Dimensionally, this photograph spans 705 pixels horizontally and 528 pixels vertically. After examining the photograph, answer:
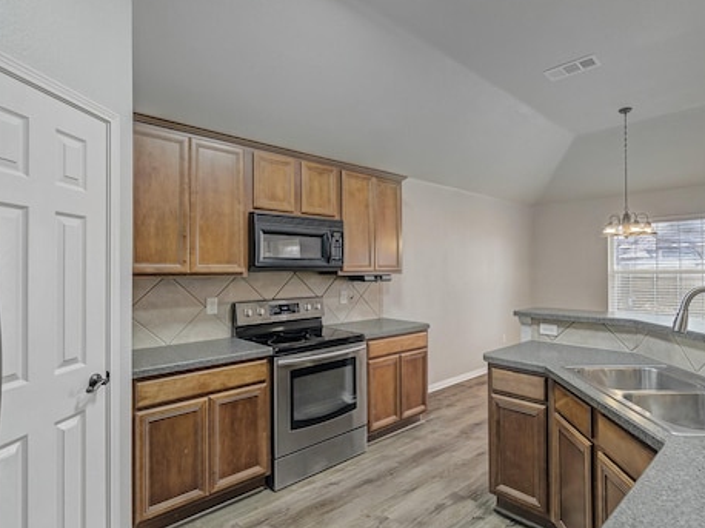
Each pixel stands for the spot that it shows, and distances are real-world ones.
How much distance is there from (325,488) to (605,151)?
490 cm

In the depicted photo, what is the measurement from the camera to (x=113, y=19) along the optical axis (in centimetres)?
200

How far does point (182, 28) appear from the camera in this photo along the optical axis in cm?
257

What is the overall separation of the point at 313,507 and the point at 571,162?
16.7ft

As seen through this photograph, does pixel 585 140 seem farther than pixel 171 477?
Yes

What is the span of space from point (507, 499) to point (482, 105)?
3335 mm

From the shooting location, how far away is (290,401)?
284 cm

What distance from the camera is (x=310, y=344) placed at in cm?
297

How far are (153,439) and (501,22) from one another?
10.7 ft

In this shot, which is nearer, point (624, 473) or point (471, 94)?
point (624, 473)

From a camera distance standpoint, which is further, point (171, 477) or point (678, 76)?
point (678, 76)

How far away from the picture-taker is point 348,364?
3.21 metres

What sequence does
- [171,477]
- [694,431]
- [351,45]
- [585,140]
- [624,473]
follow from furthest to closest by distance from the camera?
[585,140] → [351,45] → [171,477] → [624,473] → [694,431]

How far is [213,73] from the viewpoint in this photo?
285 cm

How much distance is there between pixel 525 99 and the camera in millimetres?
3907

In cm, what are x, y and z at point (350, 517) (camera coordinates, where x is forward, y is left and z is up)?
(241, 0, -149)

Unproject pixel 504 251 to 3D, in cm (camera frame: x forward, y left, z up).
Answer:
(598, -229, 18)

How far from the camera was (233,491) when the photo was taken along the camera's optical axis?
265 centimetres

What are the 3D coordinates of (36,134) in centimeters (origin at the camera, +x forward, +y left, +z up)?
(161, 110, 46)

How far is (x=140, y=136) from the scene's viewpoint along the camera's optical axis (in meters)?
2.66

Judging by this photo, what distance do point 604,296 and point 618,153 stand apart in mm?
2025

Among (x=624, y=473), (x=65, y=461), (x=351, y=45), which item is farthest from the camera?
(x=351, y=45)

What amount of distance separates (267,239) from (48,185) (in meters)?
1.57
